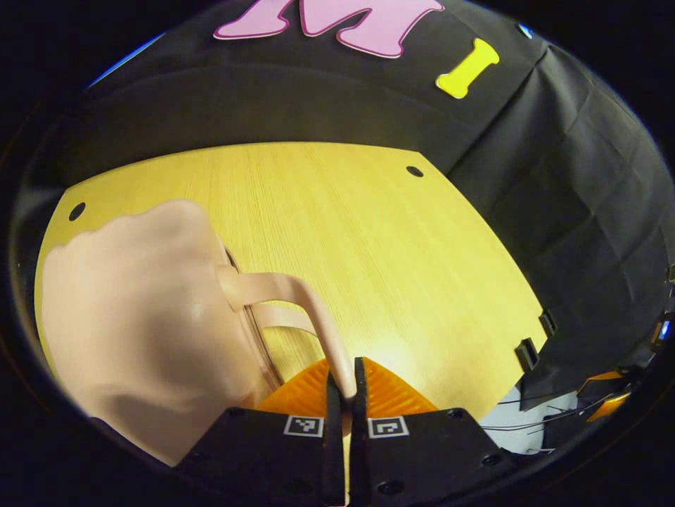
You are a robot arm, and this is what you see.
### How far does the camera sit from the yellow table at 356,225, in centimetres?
36 cm

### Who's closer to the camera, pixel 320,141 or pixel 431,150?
Pixel 320,141

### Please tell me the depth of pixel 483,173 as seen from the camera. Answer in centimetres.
66 cm

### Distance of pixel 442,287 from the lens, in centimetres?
33 cm

